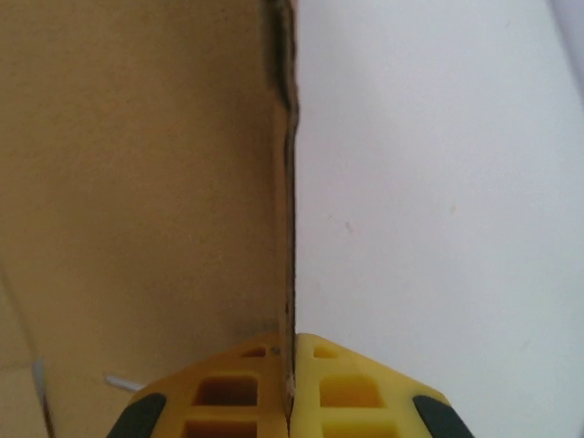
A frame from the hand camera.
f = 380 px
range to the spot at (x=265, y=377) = 72 mm
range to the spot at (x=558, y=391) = 378 mm
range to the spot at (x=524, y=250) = 341 mm
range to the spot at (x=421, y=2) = 265 mm
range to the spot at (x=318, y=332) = 225 mm
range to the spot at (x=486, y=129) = 308 mm
